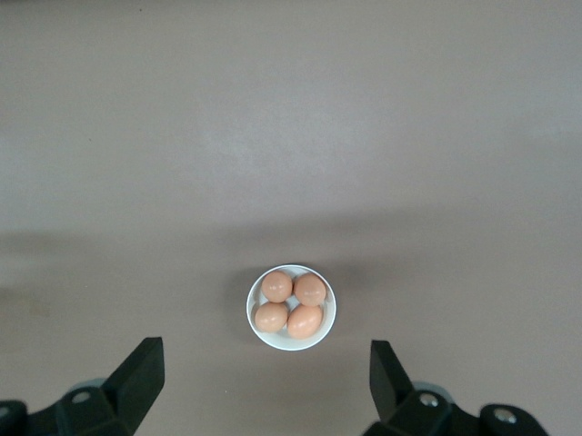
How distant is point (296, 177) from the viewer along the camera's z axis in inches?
19.42

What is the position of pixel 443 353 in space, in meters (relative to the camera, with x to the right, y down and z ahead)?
(0.225, 0.202, 0.523)

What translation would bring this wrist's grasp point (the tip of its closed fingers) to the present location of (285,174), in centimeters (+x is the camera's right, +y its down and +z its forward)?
(0.1, -12.2, 32.9)

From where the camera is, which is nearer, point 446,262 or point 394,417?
point 394,417

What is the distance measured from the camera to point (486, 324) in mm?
518

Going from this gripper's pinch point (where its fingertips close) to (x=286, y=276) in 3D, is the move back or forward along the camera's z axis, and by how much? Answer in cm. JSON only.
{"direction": "forward", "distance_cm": 30.4}

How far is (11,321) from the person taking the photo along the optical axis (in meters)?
0.519

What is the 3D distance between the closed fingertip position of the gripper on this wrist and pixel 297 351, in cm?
38.5

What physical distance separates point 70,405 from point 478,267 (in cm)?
52.7

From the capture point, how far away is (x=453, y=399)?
1.745 feet

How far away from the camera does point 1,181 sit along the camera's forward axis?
495mm

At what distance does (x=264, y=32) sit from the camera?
18.53 inches

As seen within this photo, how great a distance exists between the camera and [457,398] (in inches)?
20.93

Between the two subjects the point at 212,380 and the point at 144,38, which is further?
the point at 212,380

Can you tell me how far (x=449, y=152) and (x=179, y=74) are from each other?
388 millimetres

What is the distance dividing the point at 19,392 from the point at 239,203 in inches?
17.56

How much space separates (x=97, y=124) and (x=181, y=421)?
456mm

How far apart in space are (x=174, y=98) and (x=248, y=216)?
0.192m

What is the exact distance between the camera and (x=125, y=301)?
0.515m

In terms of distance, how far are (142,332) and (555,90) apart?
2.234 ft

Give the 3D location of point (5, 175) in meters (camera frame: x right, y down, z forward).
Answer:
(-0.407, -0.062, 0.494)

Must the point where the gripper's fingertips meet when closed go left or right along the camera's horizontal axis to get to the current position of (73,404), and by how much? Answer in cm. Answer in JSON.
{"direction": "left", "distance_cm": 5.3}

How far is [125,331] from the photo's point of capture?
0.520 metres

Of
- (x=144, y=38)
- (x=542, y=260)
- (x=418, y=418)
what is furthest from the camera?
(x=542, y=260)

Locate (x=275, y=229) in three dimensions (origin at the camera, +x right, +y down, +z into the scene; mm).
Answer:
(-25, 14, 502)

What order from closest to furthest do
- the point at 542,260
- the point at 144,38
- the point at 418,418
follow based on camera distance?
1. the point at 418,418
2. the point at 144,38
3. the point at 542,260

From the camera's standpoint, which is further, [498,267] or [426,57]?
[498,267]
